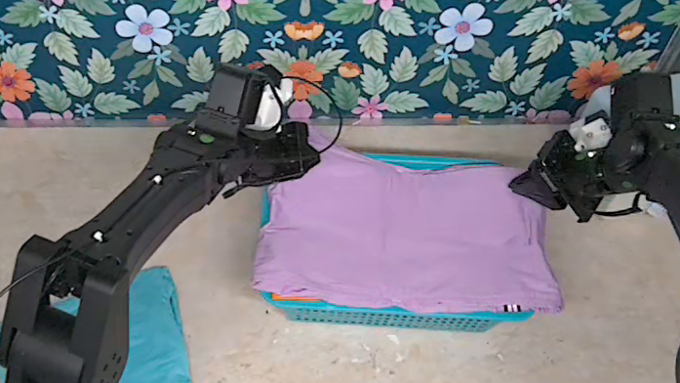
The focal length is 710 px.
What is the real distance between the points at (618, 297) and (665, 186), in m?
0.39
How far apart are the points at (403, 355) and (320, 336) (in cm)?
11.3
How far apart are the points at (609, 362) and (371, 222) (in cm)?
36.6
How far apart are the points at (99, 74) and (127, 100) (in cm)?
6.7
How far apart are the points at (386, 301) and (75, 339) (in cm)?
43.4
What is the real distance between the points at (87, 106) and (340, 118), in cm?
44.5
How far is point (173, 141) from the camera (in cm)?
73.7
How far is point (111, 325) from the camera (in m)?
0.56
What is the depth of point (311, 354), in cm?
96.4
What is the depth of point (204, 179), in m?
0.70
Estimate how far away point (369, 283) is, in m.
0.89
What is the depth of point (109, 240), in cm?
60.3
